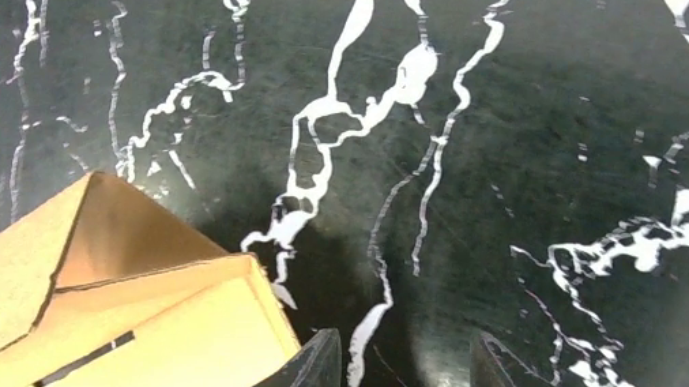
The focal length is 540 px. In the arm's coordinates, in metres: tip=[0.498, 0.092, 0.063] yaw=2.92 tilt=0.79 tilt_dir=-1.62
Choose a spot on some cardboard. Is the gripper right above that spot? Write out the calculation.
Cardboard: pixel (115, 369)
Going straight down, the gripper lands at: (428, 314)
Gap right in the image ≈ -0.136 m
Gap up in the image ≈ -0.027 m
Image right, in the arm's axes = (cos(yaw), sin(yaw)) = (cos(2.92), sin(2.92)) = (-0.976, 0.220)
Image up, in the arm's axes = (-sin(yaw), cos(yaw)) = (-0.220, -0.976)
Move = gap right × image right + gap up × image up = -0.136 × (-0.976, 0.220) + (-0.027) × (-0.220, -0.976) = (0.139, -0.004) m
New position = tip + move = (0.498, 0.092) + (0.139, -0.004) = (0.637, 0.088) m
Length of the move = √(0.139² + (-0.004)²) = 0.139 m
Lined up (within 0.02 m)? 0.139 ≥ 0.02, so no
